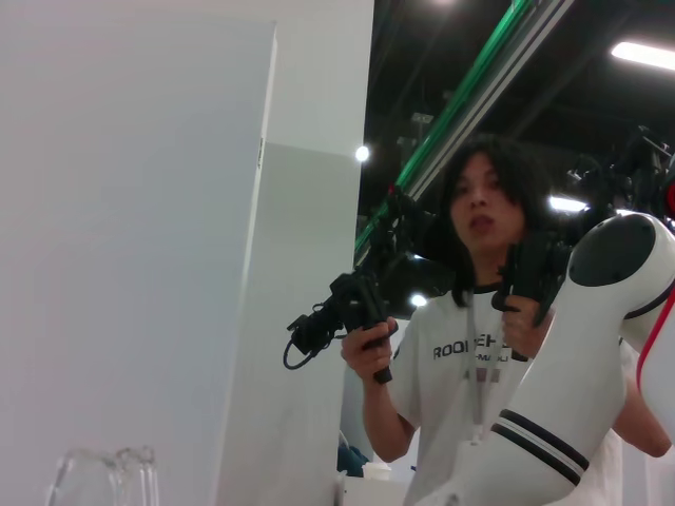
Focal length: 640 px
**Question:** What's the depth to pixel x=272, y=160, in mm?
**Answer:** 2060

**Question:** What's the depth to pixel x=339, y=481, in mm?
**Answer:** 1796

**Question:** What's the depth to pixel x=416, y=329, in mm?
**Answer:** 1194

